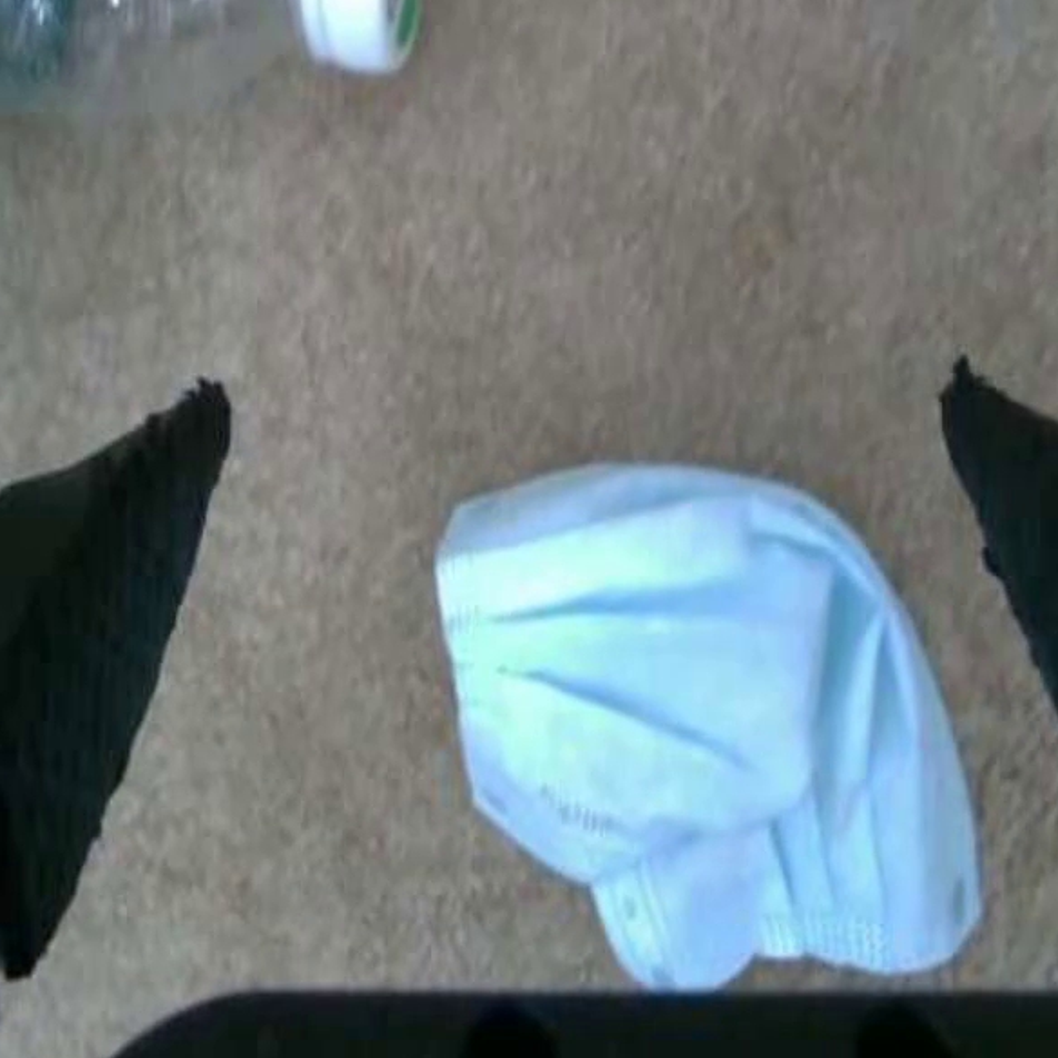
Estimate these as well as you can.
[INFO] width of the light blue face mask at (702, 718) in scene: 10.5 cm.
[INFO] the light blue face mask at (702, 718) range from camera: 18.4 cm.
